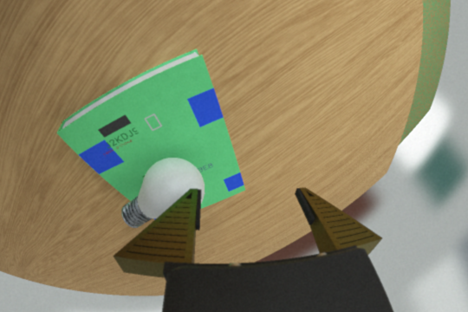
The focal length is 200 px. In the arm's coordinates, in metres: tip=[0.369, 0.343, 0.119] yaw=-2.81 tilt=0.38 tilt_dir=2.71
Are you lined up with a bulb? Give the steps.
Bulb: at (162, 190)
Where the gripper would land: (216, 125)
Offset right in the image ~ -0.053 m
Offset up in the image ~ -0.017 m
Image right, in the arm's axes = (cos(yaw), sin(yaw)) = (cos(-2.81), sin(-2.81)) = (-0.946, -0.326)
Image up, in the arm's axes = (-sin(yaw), cos(yaw)) = (0.326, -0.946)
Move = offset right * image right + offset up * image up = -0.053 * (-0.946, -0.326) + (-0.017) * (0.326, -0.946) = (0.045, 0.033) m
Goal = tip + move = (0.369, 0.343) + (0.045, 0.033) = (0.414, 0.376) m
Length of the move = sqrt(0.045**2 + 0.033**2) = 0.056 m
Lined up (within 0.02 m)? 0.056 >= 0.02, so no
